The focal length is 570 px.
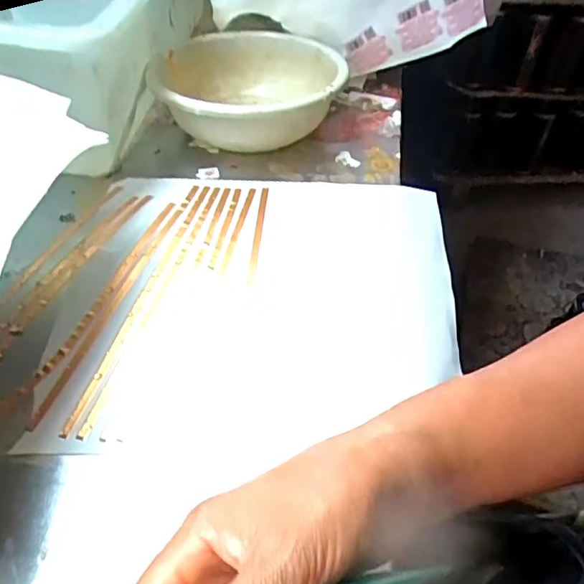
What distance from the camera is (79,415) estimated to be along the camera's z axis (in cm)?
35.5

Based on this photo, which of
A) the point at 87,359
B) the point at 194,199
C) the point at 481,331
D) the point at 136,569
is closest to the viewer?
the point at 136,569

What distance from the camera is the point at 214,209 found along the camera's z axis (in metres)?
0.49

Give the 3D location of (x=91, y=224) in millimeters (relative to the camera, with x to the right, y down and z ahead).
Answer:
(-167, -56, 470)

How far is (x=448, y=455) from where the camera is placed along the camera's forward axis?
23.7cm

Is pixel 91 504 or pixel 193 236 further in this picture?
pixel 193 236

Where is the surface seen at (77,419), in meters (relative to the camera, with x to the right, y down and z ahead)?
(-0.133, 0.079, 0.353)

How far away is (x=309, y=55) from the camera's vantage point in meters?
0.60

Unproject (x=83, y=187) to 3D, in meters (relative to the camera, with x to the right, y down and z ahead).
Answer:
(-0.184, -0.092, 0.501)

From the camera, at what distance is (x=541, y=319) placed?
1045mm

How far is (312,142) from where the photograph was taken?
562 mm

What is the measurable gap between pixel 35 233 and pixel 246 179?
186 millimetres

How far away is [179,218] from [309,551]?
32.9 centimetres

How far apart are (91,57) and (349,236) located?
9.63 inches

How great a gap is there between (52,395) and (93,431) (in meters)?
0.04

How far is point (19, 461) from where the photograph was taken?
0.34 m

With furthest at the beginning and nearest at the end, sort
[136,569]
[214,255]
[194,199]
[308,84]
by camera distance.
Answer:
[308,84] → [194,199] → [214,255] → [136,569]

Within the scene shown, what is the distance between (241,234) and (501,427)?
0.888 ft

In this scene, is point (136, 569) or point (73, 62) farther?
point (73, 62)

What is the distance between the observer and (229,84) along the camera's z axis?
0.62 m

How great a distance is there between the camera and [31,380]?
37.3cm

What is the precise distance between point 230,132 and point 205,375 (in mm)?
237
